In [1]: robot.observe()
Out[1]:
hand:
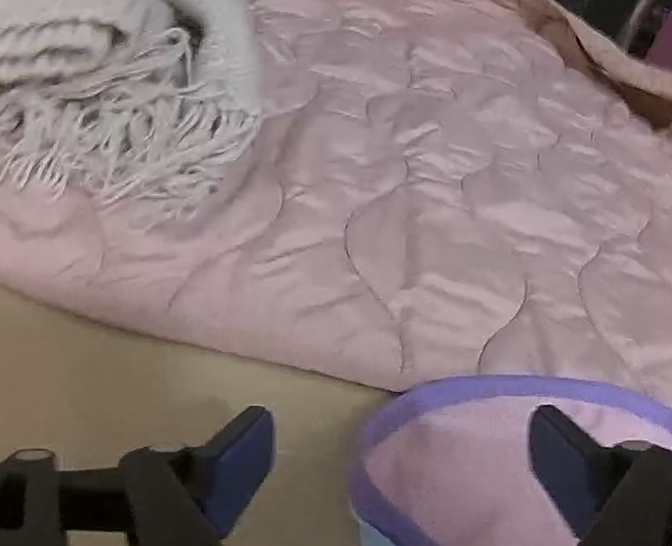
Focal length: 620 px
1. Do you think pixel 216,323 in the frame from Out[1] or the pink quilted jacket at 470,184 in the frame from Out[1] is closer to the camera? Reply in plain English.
Checking pixel 216,323 in the frame from Out[1] against the pink quilted jacket at 470,184 in the frame from Out[1], the one with less depth is pixel 216,323 in the frame from Out[1].
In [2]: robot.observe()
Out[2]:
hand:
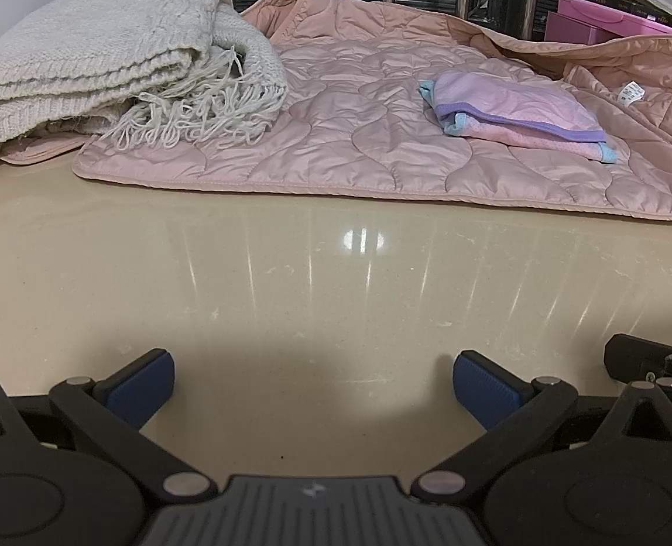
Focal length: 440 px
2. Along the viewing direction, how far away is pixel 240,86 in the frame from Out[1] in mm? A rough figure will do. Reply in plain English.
The estimated depth of pixel 240,86 in the frame from Out[1] from the camera is 275 millimeters.
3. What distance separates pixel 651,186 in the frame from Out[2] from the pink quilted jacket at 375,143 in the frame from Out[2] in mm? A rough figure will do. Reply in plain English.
The distance separating pixel 651,186 in the frame from Out[2] and the pink quilted jacket at 375,143 in the frame from Out[2] is roughly 232 millimeters.
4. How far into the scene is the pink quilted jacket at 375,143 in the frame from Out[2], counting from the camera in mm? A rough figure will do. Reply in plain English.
From the look of it, the pink quilted jacket at 375,143 in the frame from Out[2] is 298 millimeters from the camera.
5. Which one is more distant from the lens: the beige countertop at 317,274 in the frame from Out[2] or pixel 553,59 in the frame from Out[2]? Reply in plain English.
Out of the beige countertop at 317,274 in the frame from Out[2] and pixel 553,59 in the frame from Out[2], the one further from the camera is pixel 553,59 in the frame from Out[2].
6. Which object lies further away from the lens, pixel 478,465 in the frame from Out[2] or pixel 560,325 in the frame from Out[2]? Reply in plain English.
From the camera's viewpoint, the farther of pixel 478,465 in the frame from Out[2] and pixel 560,325 in the frame from Out[2] is pixel 560,325 in the frame from Out[2].
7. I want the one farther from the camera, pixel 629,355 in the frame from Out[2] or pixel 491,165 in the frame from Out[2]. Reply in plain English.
For pixel 629,355 in the frame from Out[2] versus pixel 491,165 in the frame from Out[2], the deeper object is pixel 491,165 in the frame from Out[2].
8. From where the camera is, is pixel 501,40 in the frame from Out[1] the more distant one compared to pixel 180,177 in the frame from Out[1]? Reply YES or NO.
YES
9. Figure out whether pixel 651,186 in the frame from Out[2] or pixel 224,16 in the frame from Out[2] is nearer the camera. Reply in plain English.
Comparing pixel 224,16 in the frame from Out[2] with pixel 651,186 in the frame from Out[2], the nearer to the camera is pixel 651,186 in the frame from Out[2].
